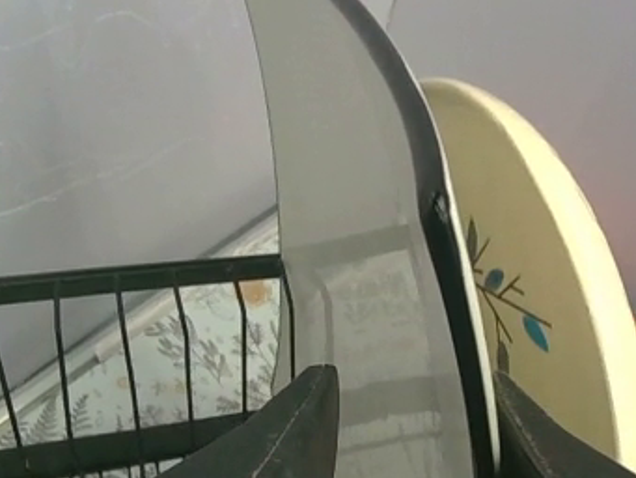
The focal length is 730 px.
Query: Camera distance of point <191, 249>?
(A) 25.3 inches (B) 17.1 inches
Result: A
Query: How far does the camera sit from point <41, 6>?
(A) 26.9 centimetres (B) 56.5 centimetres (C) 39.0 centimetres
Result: C
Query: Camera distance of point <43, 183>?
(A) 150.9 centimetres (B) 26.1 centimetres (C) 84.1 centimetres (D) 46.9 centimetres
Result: D
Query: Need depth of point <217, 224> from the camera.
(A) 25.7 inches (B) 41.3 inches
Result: A
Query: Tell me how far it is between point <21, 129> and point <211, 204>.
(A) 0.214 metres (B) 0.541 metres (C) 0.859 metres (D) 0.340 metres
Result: A
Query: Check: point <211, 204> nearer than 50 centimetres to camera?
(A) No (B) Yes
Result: A
